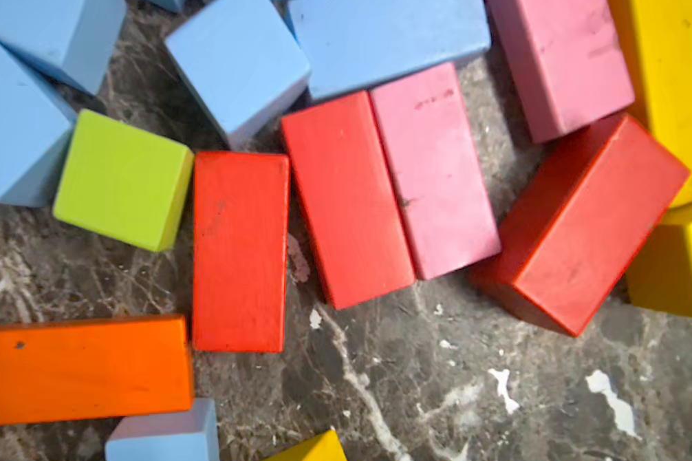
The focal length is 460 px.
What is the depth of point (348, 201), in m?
0.149
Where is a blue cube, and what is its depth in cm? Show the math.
Location: (241, 63)
Edge pixels: (195, 96), (288, 31)
Span in the image = √((288 − 195)² + (96 − 31)²) = 113 px
Real span ≈ 3.1 cm
Distance = focal length × real span ÷ span in the image = 460 × 3.1 ÷ 113 = 12.6 cm
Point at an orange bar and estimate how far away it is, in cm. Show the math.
Location: (80, 370)
Edge pixels: (41, 324), (48, 421)
Span in the image = √((48 − 41)² + (421 − 324)²) = 97 px
Real span ≈ 3.0 cm
Distance = focal length × real span ÷ span in the image = 460 × 3.0 ÷ 97 = 14.2 cm
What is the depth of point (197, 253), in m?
0.147
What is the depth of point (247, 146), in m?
0.159
